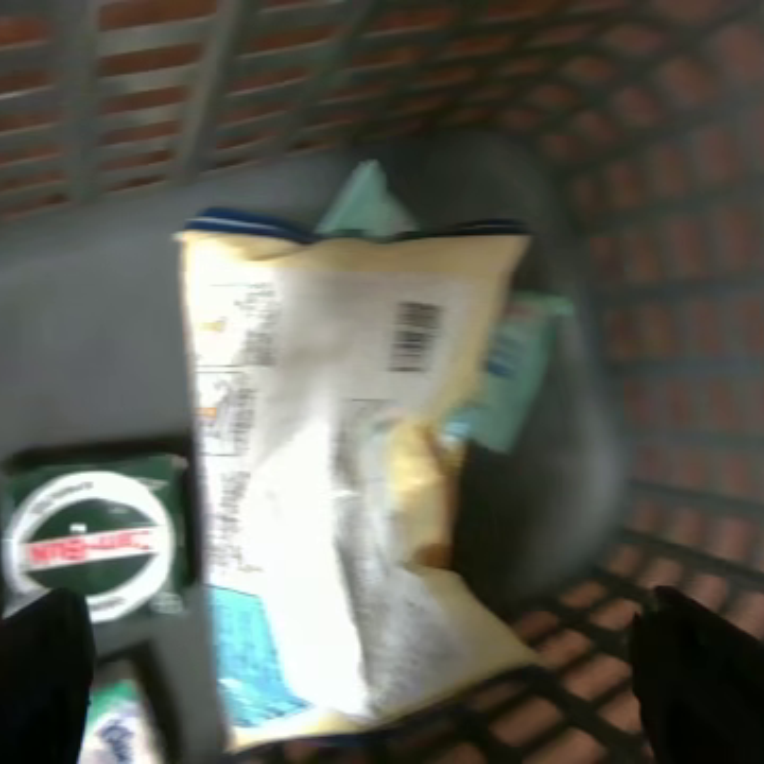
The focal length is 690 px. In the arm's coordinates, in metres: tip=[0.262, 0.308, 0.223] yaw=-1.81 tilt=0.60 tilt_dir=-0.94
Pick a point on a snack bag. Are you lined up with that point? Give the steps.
Snack bag: at (334, 467)
Going straight down, the gripper lands at: (163, 468)
Gap right in the image ≈ 0.062 m
Gap up in the image ≈ 0.000 m
Image right, in the arm's axes = (cos(yaw), sin(yaw)) = (cos(-1.81), sin(-1.81)) = (-0.237, -0.972)
Image up, in the arm's axes = (-sin(yaw), cos(yaw)) = (0.972, -0.237)
Move = gap right * image right + gap up * image up = 0.062 * (-0.237, -0.972) + 0.000 * (0.972, -0.237) = (-0.015, -0.060) m
New position = tip + move = (0.262, 0.308) + (-0.015, -0.060) = (0.247, 0.248) m
Distance to move = sqrt((-0.015)^2 + (-0.060)^2) = 0.062 m
Lined up (within 0.02 m)? 0.062 >= 0.02, so no
